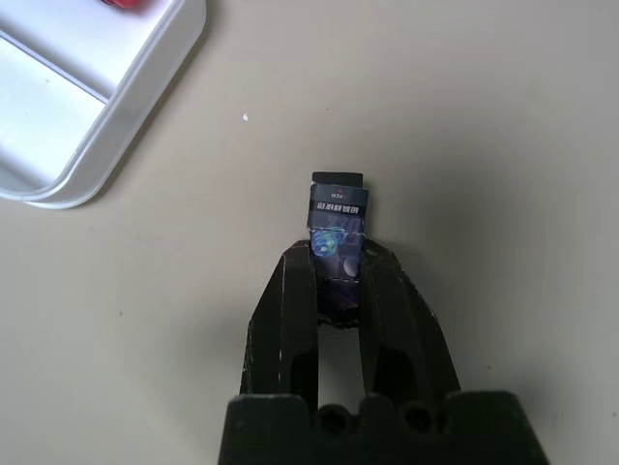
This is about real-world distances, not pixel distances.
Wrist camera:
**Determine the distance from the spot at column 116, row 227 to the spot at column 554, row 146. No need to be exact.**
14 centimeters

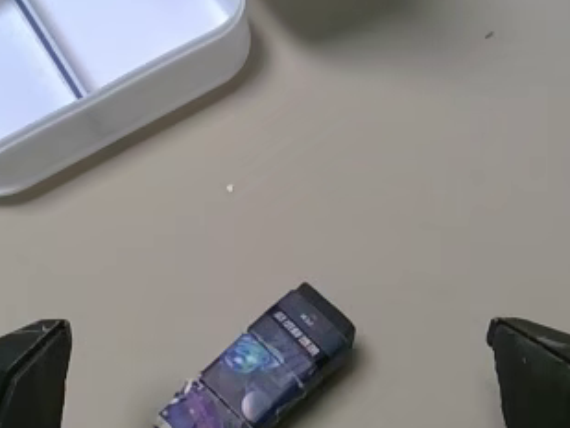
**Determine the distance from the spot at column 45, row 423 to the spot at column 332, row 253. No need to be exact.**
8 centimeters

